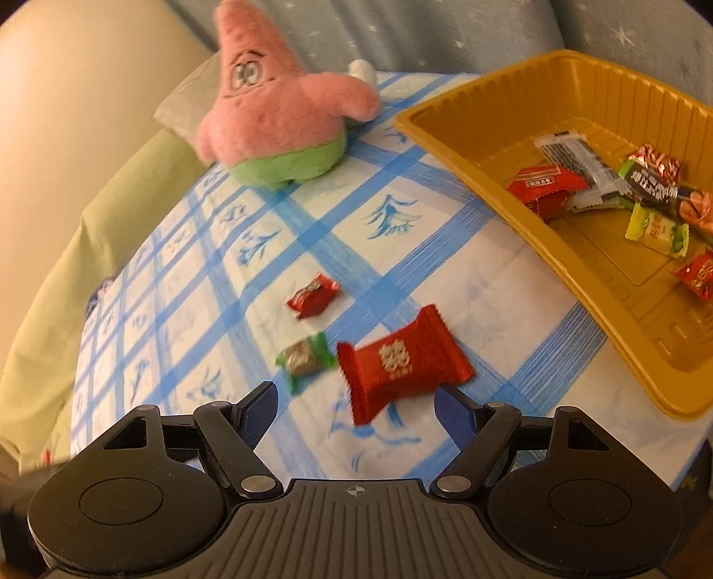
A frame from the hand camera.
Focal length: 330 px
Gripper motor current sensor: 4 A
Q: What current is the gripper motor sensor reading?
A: The gripper motor current sensor reads 4 A.
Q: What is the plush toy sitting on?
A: A blue and white patterned cloth
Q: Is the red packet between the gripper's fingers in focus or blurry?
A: Mostly in focus
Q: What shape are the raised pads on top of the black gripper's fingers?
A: Round
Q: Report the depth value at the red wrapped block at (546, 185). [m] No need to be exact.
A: about 0.16m
